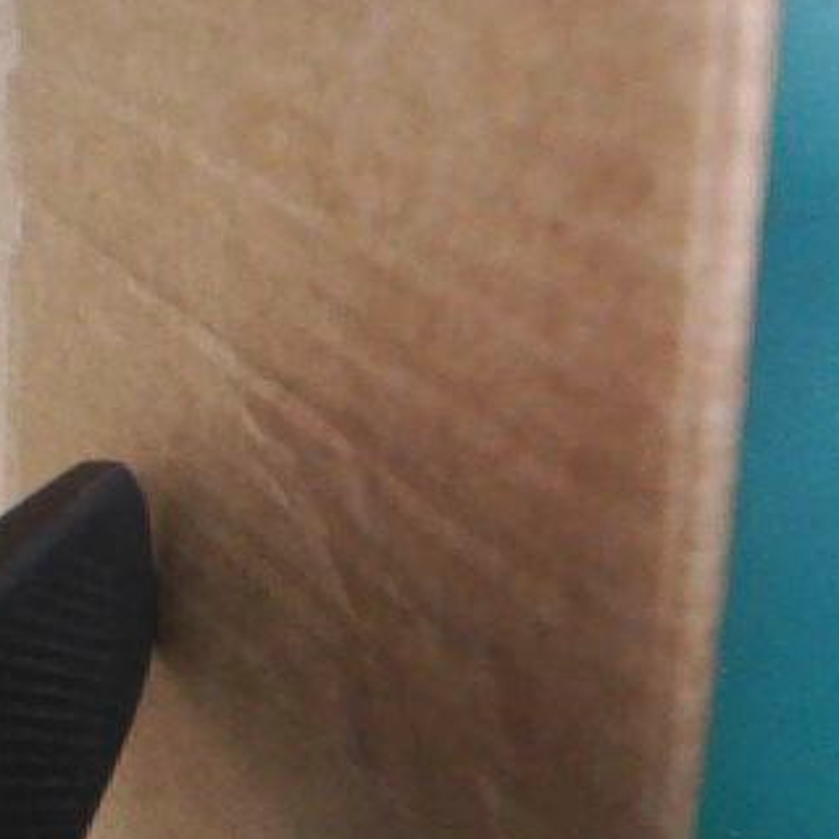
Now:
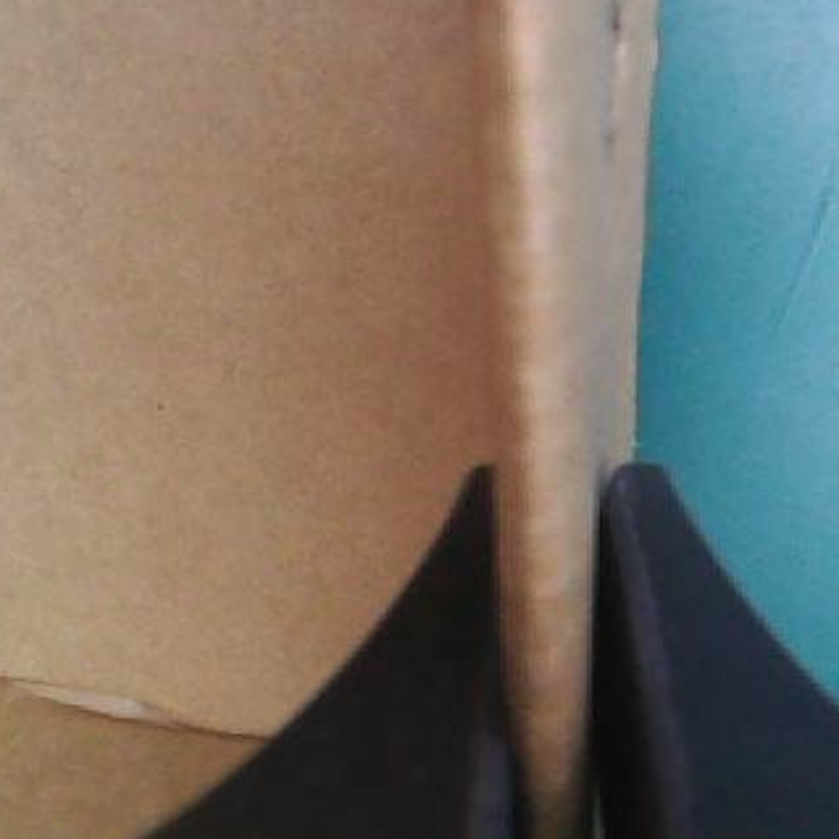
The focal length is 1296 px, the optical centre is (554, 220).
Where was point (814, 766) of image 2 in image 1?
on the gripper
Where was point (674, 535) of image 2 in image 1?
on the gripper
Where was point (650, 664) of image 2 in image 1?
on the gripper
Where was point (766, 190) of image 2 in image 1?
out of view
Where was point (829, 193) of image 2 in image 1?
out of view
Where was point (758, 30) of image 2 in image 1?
out of view
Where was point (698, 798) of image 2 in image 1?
on the gripper
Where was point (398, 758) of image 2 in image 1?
on the gripper
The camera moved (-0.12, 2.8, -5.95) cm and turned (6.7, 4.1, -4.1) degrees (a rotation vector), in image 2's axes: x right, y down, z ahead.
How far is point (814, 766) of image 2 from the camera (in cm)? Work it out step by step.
In image 1: it moves with the camera, so can't triangulate
Estimated depth ~ 7.3 cm
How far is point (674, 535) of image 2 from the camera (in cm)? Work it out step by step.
In image 1: it moves with the camera, so can't triangulate
Estimated depth ~ 10.4 cm
